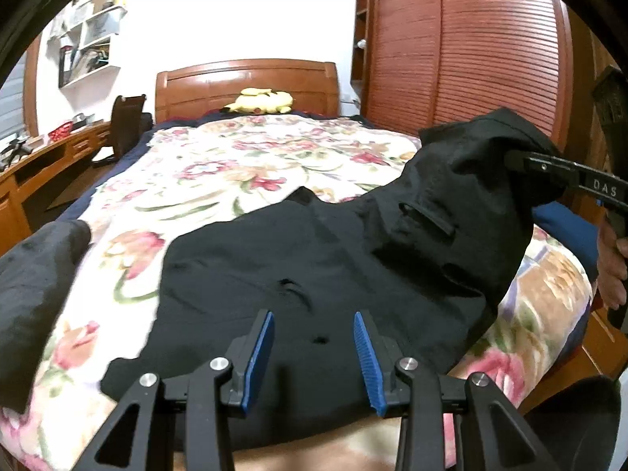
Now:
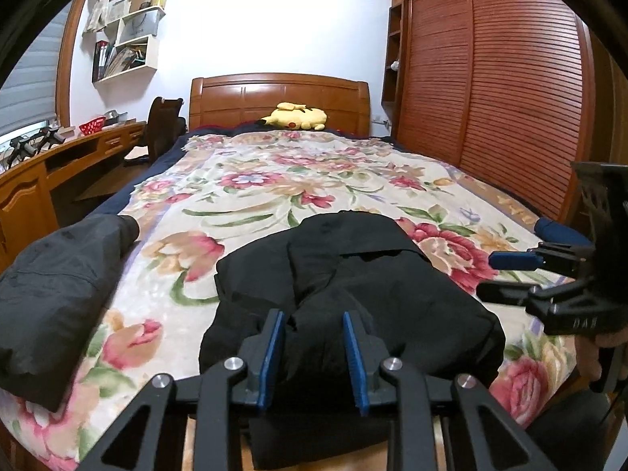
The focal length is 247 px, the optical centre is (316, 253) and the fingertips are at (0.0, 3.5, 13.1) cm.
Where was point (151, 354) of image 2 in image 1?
[89, 354]
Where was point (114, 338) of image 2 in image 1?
[63, 341]
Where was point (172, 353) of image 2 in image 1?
[106, 351]
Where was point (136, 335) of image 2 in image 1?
[79, 337]
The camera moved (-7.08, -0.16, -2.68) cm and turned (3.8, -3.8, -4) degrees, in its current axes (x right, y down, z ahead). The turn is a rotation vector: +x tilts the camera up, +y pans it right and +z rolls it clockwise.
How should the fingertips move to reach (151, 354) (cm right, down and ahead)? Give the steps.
Match in image 1: (89, 354)
Lens distortion: too large to triangulate
Depth by eye ≈ 20.0 cm
Right of the camera ≈ -17.2 cm
Down from the camera ≈ 10.6 cm
From the fingertips = (right, down, depth) − fingertips = (-17.2, 10.6, 20.0) − (0.0, 3.5, 13.1) = (-17.2, 7.1, 6.9) cm
Is that point where the fingertips would close? no
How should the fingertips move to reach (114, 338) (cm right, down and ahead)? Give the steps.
Match in image 1: (63, 341)
Lens distortion: too large to triangulate
Depth by eye ≈ 20.4 cm
Right of the camera ≈ -23.7 cm
Down from the camera ≈ 10.0 cm
From the fingertips = (right, down, depth) − fingertips = (-23.7, 10.0, 20.4) − (0.0, 3.5, 13.1) = (-23.7, 6.5, 7.3) cm
Is that point where the fingertips would close? no
